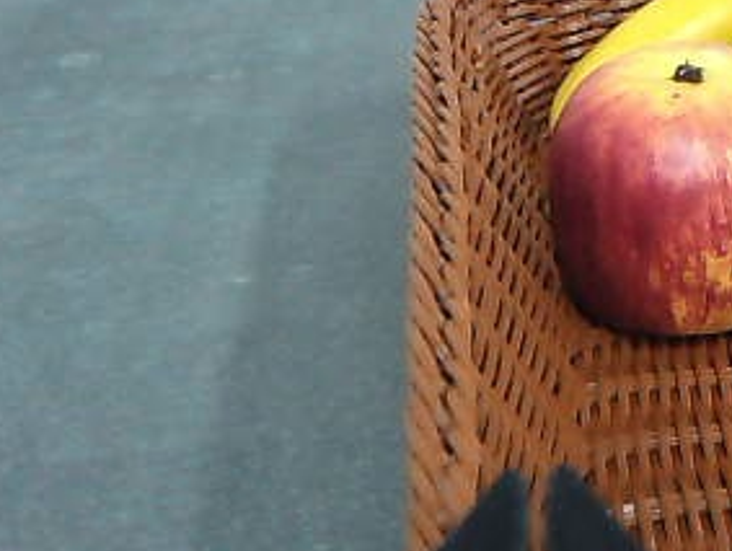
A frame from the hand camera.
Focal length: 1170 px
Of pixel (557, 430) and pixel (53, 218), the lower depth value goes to pixel (557, 430).
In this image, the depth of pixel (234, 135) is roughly 45 centimeters.
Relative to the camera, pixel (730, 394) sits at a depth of 29 centimeters.
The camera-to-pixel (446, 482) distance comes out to 21 centimeters.
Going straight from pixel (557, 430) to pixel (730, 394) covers 5 centimeters.
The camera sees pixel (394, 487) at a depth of 29 centimeters.
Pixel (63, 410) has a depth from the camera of 33 centimeters.
